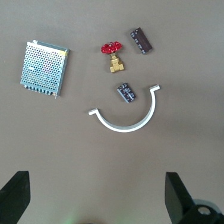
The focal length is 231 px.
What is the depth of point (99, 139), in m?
0.655
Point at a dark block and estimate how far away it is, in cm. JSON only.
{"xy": [140, 40], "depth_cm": 56.9}
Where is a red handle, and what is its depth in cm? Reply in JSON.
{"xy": [111, 47], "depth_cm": 56.2}
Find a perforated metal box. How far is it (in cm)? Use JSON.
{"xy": [44, 68], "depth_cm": 58.9}
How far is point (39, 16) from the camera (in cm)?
58.9
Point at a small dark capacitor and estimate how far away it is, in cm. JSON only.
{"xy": [126, 93], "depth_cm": 59.9}
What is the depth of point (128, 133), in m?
0.647
